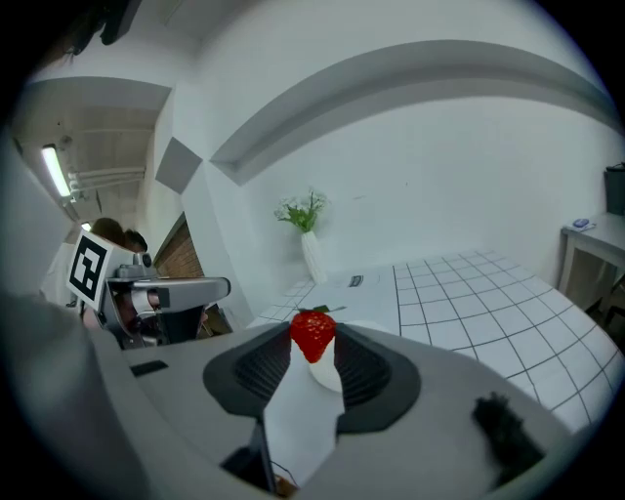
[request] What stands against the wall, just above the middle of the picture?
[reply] It is a white vase with green leafy stems in it.
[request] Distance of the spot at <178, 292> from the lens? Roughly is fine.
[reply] About 0.11 m.
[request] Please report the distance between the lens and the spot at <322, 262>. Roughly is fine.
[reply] About 0.56 m.
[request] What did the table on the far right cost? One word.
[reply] Unknown
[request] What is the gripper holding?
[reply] It is holding a red strawberry.
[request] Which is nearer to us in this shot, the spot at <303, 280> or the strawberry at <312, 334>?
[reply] The strawberry at <312, 334>.
